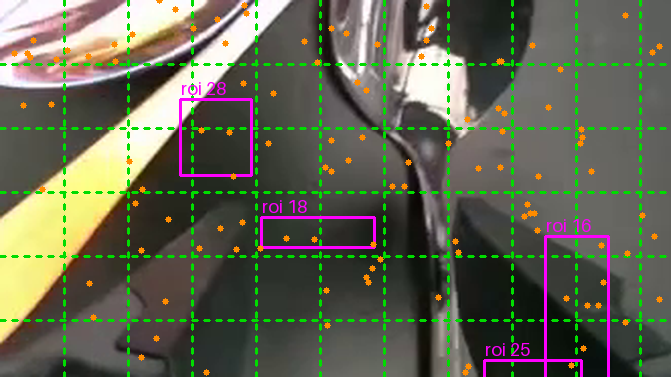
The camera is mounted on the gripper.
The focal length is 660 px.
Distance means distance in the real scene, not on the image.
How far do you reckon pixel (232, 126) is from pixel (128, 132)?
20 mm

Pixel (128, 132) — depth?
124 mm

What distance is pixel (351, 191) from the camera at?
135 mm

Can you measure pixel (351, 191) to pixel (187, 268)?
60 mm

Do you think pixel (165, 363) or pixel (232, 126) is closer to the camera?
Pixel (165, 363)

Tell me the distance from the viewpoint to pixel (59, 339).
63 mm

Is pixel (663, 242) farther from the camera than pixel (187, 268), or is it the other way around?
Pixel (663, 242)

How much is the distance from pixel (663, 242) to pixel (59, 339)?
128 mm

